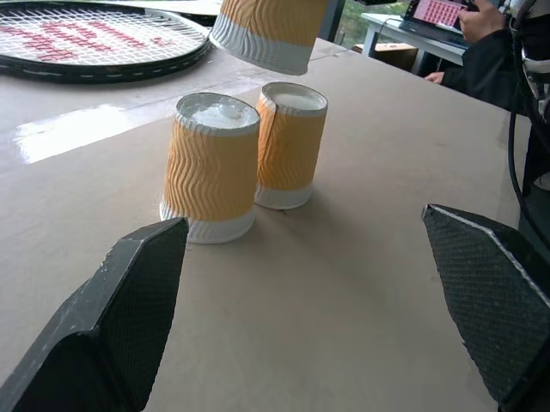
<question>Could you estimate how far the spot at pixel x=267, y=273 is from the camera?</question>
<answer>0.226 m</answer>
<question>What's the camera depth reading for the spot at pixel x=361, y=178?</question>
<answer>0.346 m</answer>
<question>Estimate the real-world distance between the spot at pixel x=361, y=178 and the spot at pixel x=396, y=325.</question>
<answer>0.170 m</answer>
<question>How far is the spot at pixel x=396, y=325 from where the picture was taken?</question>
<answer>0.213 m</answer>
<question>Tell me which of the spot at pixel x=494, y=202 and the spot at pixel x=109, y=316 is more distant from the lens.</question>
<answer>The spot at pixel x=494, y=202</answer>
